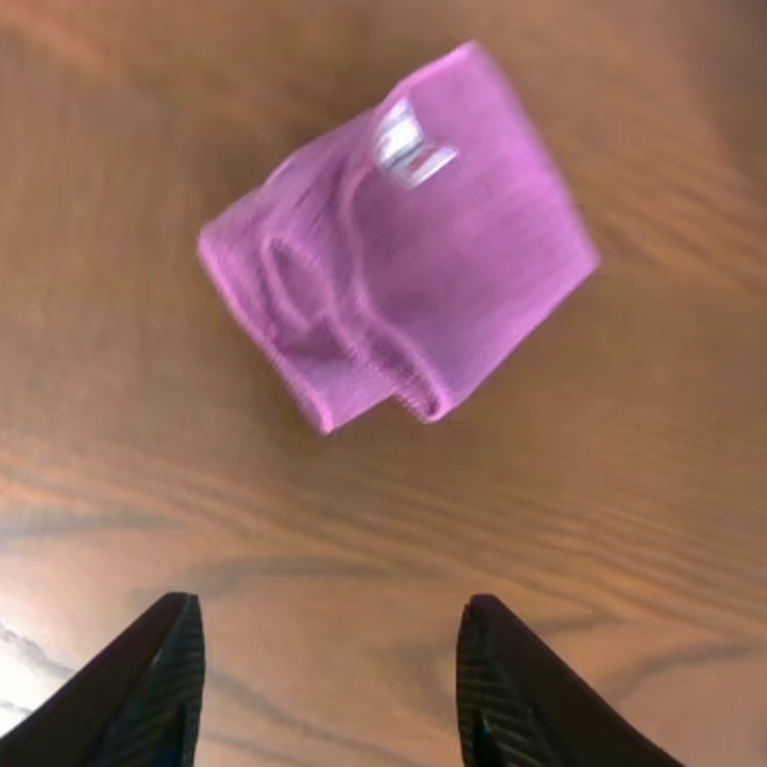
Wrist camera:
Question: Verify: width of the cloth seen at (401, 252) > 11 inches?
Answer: No

